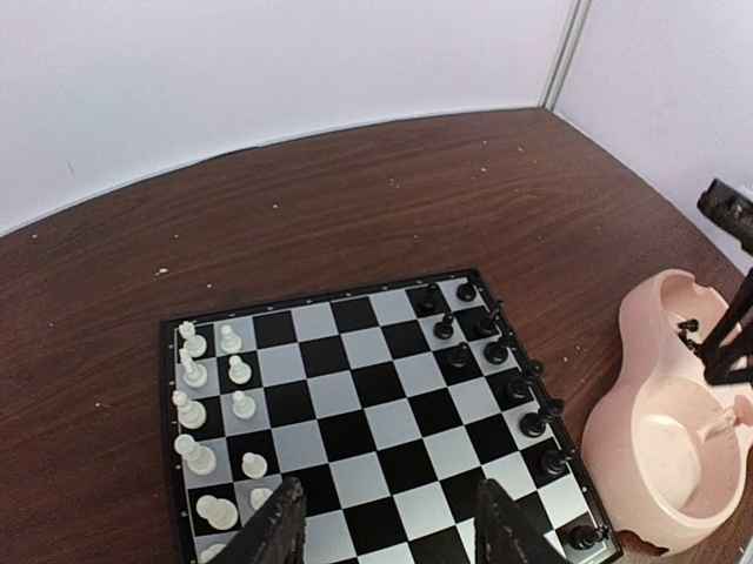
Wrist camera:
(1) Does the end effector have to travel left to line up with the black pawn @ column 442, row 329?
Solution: No.
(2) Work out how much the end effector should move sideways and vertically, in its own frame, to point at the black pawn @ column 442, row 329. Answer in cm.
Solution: 4.0 cm to the right, then 6.5 cm down.
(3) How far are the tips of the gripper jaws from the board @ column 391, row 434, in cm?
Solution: Approx. 16.6 cm.
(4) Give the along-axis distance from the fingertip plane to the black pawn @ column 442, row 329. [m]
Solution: Approx. 0.205 m.
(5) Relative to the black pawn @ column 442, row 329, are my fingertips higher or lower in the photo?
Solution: Lower.
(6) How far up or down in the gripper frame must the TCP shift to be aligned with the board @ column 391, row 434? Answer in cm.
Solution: 10.4 cm down.
